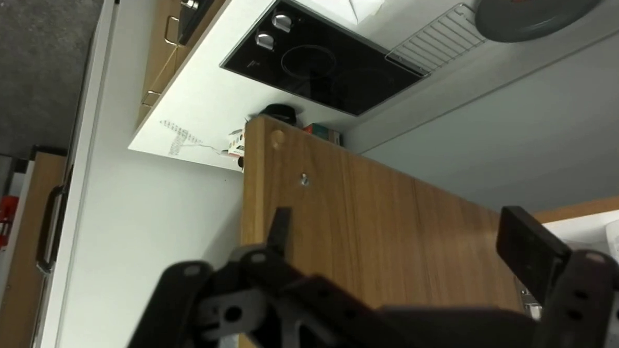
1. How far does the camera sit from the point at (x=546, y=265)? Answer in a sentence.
The picture puts the point at (x=546, y=265) at a depth of 4.9 inches.
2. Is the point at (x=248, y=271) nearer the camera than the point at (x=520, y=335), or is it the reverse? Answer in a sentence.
Of the point at (x=248, y=271) and the point at (x=520, y=335), the camera is closer to the point at (x=520, y=335).
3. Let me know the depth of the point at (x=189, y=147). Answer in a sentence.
The distance from the camera to the point at (x=189, y=147) is 60.1 inches.
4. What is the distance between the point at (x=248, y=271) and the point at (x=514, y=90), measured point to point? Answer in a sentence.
The point at (x=248, y=271) and the point at (x=514, y=90) sit about 37.6 inches from each other.
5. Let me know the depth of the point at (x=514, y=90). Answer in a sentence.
The distance from the camera to the point at (x=514, y=90) is 35.1 inches.
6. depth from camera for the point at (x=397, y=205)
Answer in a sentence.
From the lens, the point at (x=397, y=205) is about 13.0 inches away.
